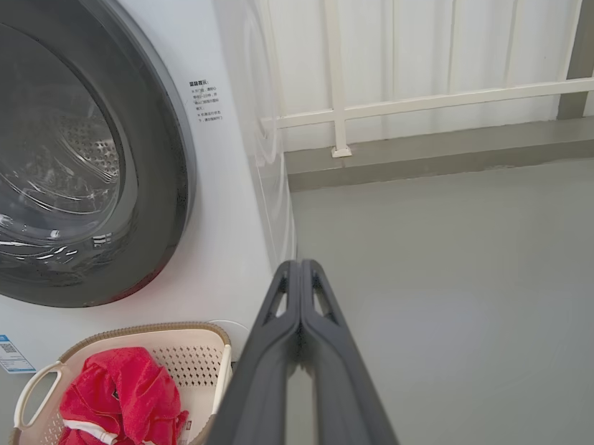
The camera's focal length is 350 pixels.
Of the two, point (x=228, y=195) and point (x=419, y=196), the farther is point (x=419, y=196).
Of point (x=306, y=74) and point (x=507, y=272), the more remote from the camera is point (x=306, y=74).
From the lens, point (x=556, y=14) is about 111.8 cm away.
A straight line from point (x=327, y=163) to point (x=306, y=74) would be 31.1 cm long.
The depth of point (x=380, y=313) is 70.9 cm.
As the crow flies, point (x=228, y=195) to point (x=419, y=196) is 79.2 cm.
